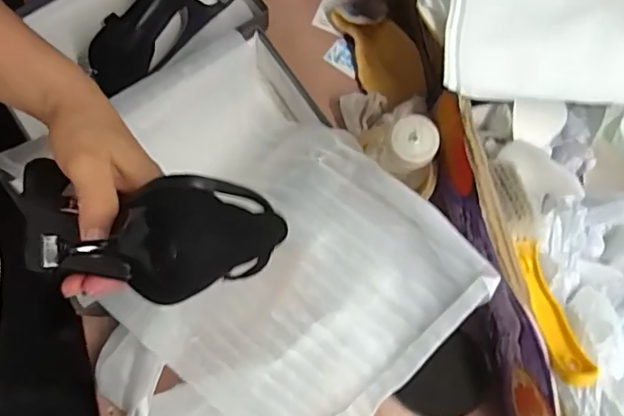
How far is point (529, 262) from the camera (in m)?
0.468
